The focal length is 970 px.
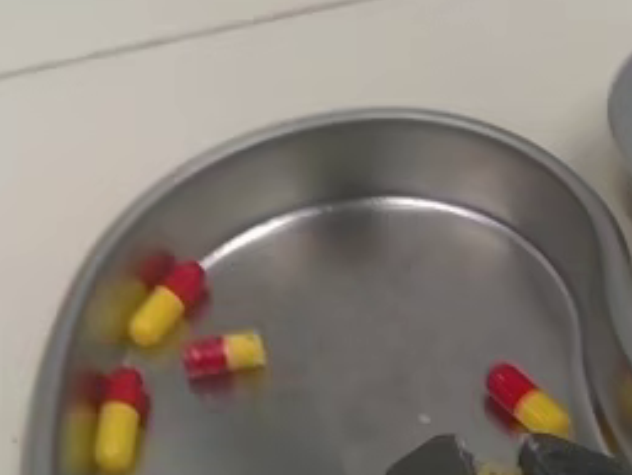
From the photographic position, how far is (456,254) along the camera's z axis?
0.212 metres

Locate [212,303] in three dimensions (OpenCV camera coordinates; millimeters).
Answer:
(-22, 15, 212)

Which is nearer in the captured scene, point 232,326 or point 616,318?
point 616,318

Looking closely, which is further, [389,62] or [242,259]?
[389,62]

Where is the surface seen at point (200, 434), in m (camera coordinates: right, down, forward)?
(-0.023, 0.039, 0.190)

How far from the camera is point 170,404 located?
195 mm

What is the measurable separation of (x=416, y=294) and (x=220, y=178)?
0.049m

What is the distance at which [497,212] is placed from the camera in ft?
0.710

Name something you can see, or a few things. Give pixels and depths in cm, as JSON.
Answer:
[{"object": "red-yellow capsules", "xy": [158, 301], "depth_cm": 20.6}]

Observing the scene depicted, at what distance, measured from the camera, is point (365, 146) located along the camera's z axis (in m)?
0.224

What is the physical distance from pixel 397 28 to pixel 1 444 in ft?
0.513

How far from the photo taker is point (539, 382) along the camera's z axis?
7.35 inches

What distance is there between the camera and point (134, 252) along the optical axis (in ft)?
0.664

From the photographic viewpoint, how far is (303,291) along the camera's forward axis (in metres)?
0.212

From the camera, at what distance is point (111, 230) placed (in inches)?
7.93

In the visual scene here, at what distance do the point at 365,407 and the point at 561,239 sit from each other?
0.183 feet

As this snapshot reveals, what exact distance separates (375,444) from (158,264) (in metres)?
0.061

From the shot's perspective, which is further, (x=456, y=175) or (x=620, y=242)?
(x=456, y=175)
